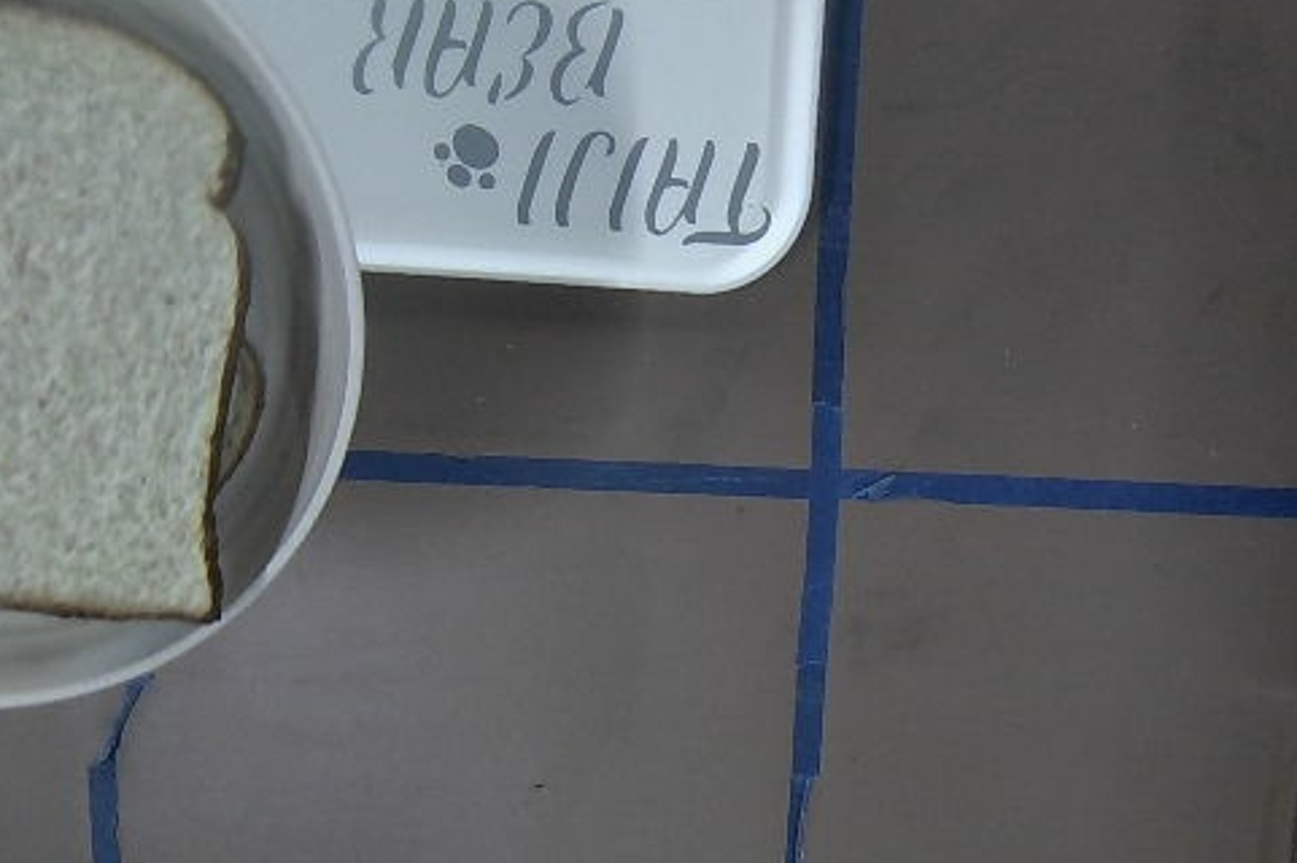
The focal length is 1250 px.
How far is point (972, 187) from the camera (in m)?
0.398
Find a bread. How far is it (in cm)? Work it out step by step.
Position in the image: (63, 271)
Opposite edges: (63, 14), (63, 613)
Span in the image = 613 - 14 = 599 px
Actual span: about 12.3 cm
Distance from the camera = focal length * actual span / span in the image = 1250 * 12.3 / 599 = 25.7 cm
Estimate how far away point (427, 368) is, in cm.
40.8
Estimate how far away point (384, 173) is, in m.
0.395
